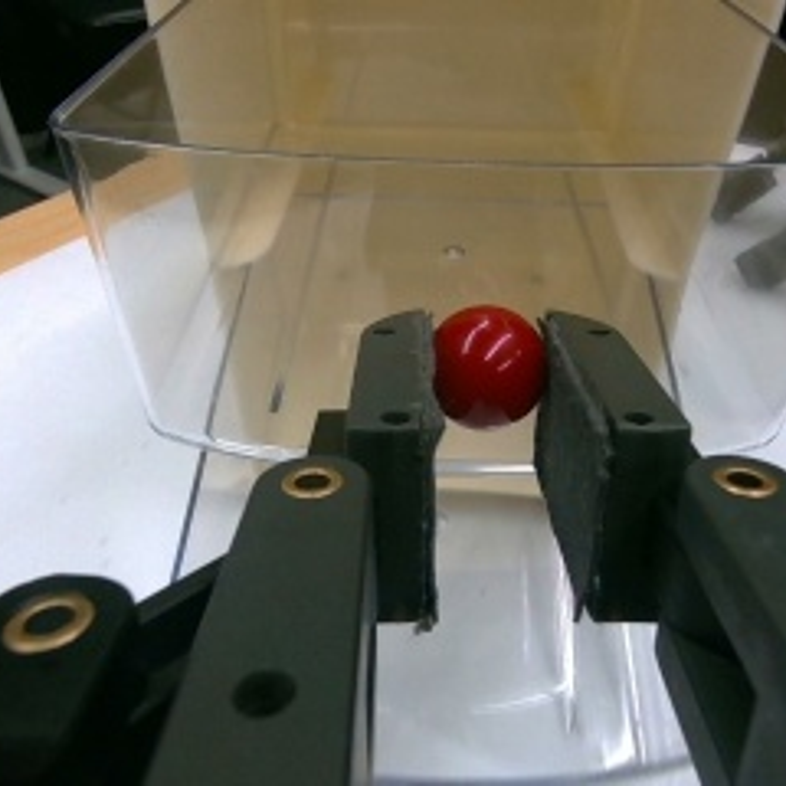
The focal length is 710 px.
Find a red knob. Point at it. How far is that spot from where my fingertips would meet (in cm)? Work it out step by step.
Where the fingertips would meet: at (499, 406), depth: about 11.2 cm
Red knob: at (489, 361), depth: about 10.9 cm
Forward = object depth - fingertip depth = 10.9 - 11.2 = -0.3 cm
Right of the fingertips: about -0.2 cm
Down from the fingertips: about -0.7 cm
Total distance = sqrt(forward^2 + right^2 + down^2) = sqrt((-0.3)^2 + (-0.2)^2 + (-0.7)^2) = 0.8 cm
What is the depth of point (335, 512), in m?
0.071
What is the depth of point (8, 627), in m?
0.059
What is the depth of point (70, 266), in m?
0.381
